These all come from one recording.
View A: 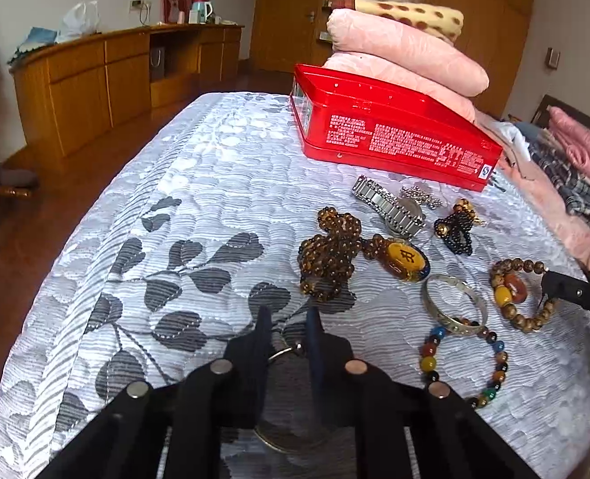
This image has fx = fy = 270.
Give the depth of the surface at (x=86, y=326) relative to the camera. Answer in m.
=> 0.100 m
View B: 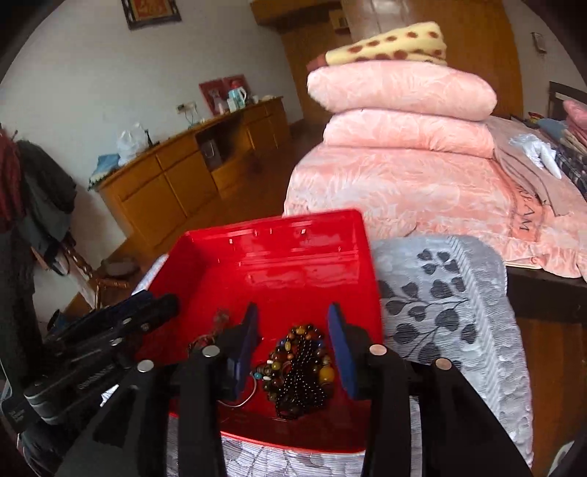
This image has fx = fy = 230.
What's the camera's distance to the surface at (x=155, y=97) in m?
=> 1.419 m
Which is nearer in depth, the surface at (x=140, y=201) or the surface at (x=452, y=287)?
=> the surface at (x=452, y=287)
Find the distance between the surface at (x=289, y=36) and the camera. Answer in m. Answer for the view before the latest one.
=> 3.096 m
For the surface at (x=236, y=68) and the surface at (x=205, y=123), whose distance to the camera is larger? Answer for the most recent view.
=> the surface at (x=236, y=68)
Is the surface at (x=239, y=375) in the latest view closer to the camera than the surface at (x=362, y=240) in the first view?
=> yes
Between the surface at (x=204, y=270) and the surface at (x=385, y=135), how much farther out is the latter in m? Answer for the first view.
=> 0.099 m
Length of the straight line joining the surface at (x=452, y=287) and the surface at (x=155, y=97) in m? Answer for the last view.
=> 2.377 m
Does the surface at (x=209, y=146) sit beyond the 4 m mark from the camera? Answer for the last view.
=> no
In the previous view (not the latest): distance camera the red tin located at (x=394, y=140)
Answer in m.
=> 0.243 m
